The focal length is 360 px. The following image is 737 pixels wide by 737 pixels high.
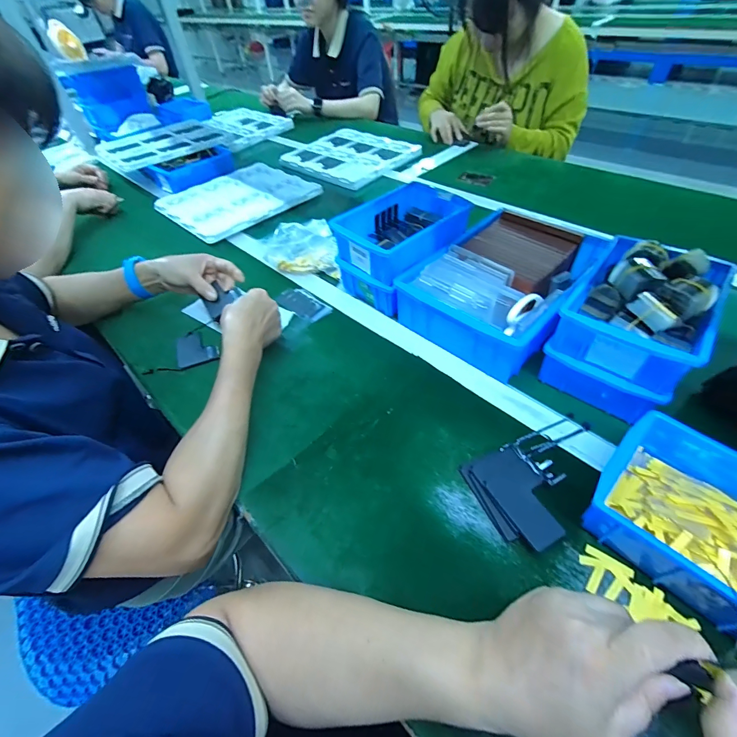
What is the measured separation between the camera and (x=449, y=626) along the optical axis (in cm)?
25.1

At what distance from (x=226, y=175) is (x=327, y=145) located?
347 millimetres

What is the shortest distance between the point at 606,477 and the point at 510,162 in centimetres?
100.5

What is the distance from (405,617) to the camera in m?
0.259

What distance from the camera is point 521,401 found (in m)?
0.456

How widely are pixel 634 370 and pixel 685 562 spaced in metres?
0.183

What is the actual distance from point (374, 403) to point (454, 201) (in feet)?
1.193

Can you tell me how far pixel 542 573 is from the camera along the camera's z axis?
0.332 m

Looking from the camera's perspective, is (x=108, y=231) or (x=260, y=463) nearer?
(x=260, y=463)

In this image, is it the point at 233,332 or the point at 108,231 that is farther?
the point at 108,231

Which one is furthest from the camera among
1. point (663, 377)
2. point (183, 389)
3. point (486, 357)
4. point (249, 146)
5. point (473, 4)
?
point (249, 146)

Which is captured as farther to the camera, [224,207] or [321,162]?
[321,162]

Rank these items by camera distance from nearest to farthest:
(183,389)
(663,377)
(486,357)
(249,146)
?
(663,377)
(486,357)
(183,389)
(249,146)

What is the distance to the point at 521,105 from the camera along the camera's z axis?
1.067m

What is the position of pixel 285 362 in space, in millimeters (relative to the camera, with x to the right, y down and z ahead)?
(-123, -9, 535)

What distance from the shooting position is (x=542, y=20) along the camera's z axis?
37.39 inches

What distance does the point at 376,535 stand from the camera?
14.28 inches

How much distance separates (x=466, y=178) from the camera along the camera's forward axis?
37.58 inches

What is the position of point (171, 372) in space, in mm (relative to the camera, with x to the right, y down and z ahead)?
(-296, 6, 539)

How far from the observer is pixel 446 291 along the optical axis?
19.86 inches

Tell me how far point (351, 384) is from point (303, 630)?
0.954 feet

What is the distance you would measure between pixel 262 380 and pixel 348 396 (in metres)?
0.128

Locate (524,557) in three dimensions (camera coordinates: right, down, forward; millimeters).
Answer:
(149, 180, 342)
